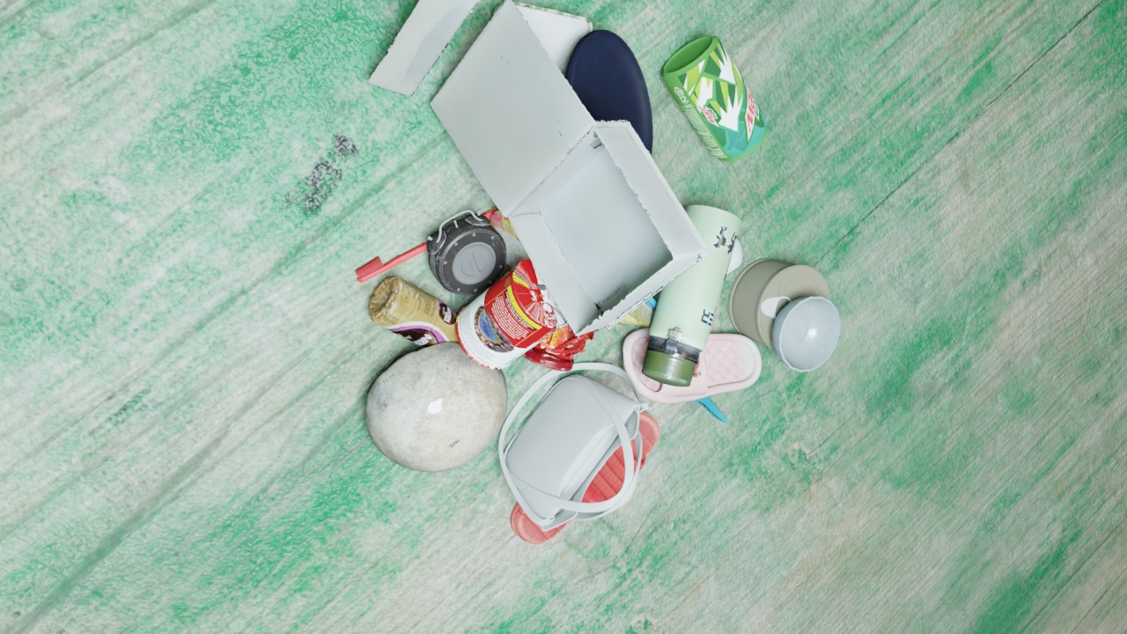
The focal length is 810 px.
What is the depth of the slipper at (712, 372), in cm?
111.5
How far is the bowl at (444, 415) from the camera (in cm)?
95.5
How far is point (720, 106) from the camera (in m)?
0.993
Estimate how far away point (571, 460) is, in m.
0.941
